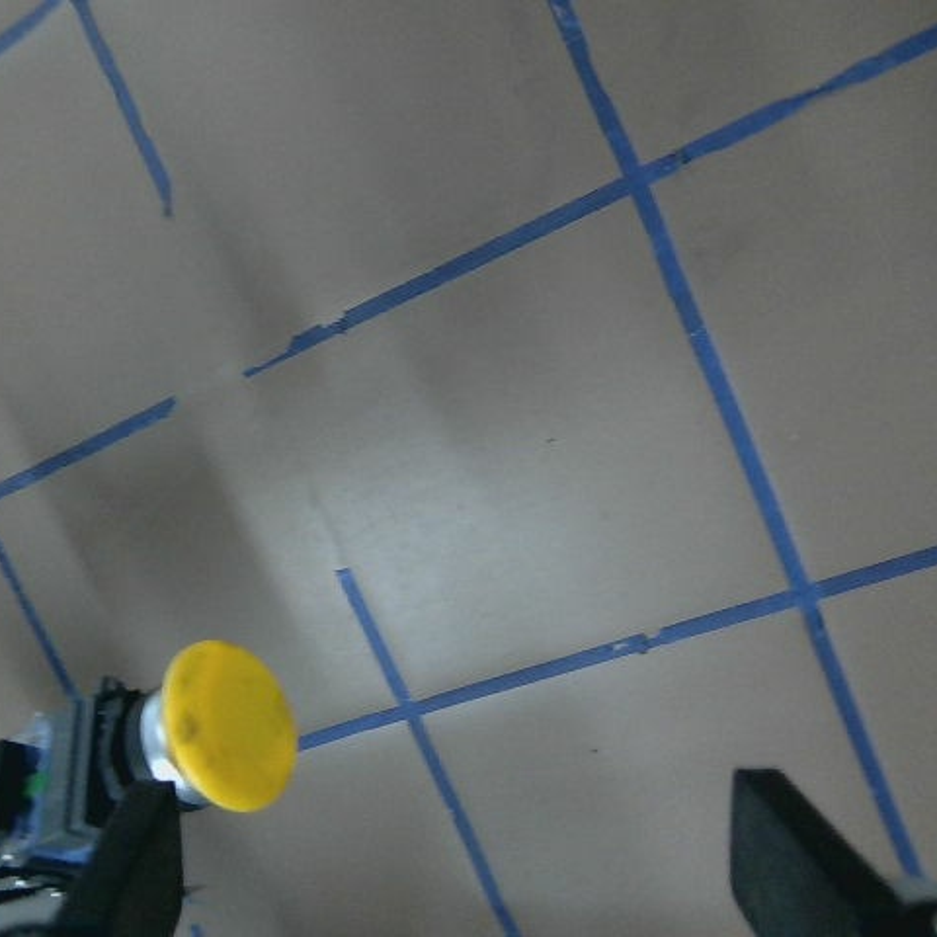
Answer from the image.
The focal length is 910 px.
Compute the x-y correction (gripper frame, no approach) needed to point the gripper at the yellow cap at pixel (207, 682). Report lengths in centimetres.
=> left: 8.3 cm, then down: 5.2 cm
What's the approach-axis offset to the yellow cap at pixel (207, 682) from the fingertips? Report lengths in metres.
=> ~0.204 m
